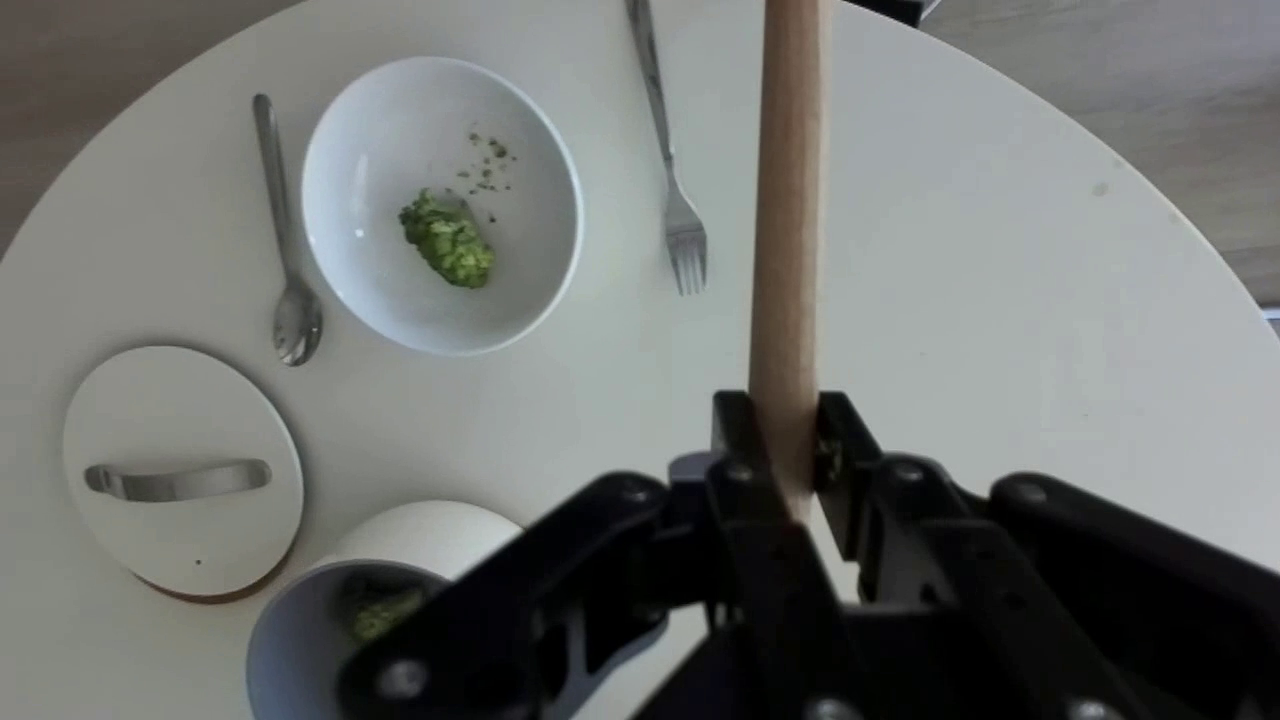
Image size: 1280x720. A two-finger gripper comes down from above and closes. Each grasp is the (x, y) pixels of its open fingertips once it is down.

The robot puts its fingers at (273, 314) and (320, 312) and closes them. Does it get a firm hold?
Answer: Yes

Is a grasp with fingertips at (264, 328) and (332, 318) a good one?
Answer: Yes

